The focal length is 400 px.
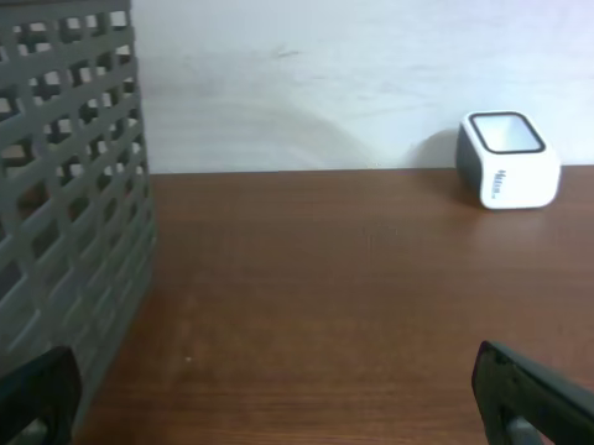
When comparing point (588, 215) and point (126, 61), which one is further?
point (588, 215)

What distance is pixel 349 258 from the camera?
0.421 metres

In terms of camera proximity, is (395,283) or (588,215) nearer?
(395,283)

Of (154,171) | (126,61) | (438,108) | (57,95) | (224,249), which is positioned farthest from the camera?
(154,171)

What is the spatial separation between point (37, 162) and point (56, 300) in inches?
2.99

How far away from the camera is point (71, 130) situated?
0.217 metres

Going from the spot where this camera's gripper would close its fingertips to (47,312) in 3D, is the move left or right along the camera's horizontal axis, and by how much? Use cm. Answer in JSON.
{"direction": "left", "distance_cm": 12.5}

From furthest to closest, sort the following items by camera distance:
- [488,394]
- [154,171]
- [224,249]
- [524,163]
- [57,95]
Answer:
[154,171] > [524,163] > [224,249] > [57,95] > [488,394]

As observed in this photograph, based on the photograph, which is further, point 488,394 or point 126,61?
point 126,61

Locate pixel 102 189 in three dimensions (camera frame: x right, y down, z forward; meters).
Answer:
(-0.130, -0.022, 0.262)

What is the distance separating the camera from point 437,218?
0.486 metres

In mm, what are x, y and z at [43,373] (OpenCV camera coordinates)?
(-51, 31, 78)

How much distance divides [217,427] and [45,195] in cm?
17.8

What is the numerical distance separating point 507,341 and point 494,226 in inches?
7.16

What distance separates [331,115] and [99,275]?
0.423m

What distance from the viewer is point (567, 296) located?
1.184 feet

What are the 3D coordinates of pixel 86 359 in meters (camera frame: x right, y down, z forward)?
(-0.137, 0.089, 0.253)

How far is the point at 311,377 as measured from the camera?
11.56 inches

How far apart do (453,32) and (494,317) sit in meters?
0.383

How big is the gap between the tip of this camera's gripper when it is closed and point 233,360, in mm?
230

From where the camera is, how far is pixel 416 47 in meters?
0.545

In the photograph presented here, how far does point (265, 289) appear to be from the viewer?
1.249 ft

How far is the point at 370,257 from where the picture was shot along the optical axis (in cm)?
42.2

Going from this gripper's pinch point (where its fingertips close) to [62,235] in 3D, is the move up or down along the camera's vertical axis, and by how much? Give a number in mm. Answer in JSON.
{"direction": "up", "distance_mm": 27}

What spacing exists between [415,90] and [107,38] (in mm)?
433

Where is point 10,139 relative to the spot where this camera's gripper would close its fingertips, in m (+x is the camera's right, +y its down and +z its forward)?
(-0.118, -0.070, 0.071)

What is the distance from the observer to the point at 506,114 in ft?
1.773
